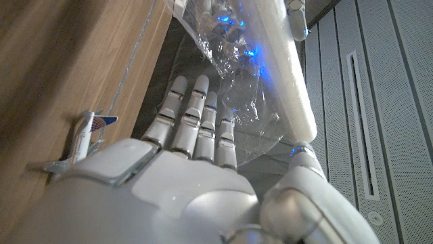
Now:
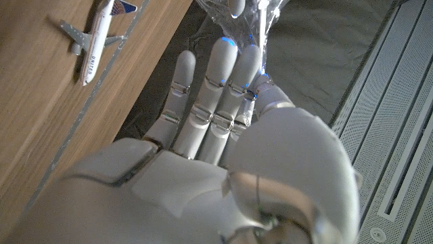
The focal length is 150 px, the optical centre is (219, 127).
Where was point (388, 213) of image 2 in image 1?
[372, 194]
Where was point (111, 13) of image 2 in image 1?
[91, 130]
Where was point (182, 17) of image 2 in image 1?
[145, 92]
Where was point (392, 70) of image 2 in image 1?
[320, 78]
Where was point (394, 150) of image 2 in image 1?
[351, 137]
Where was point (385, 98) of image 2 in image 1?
[326, 99]
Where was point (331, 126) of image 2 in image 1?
hidden
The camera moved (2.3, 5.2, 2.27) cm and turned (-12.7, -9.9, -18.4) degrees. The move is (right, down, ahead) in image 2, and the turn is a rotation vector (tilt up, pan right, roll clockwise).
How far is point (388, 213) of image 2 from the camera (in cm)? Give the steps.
In image 1: (372, 194)
Lens distortion: small, but non-square pixels can throw off triangulation
Depth ≈ 98.0 cm
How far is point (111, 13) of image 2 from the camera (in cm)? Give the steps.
In image 1: (91, 130)
Lens distortion: small, but non-square pixels can throw off triangulation
Depth ≈ 21.9 cm
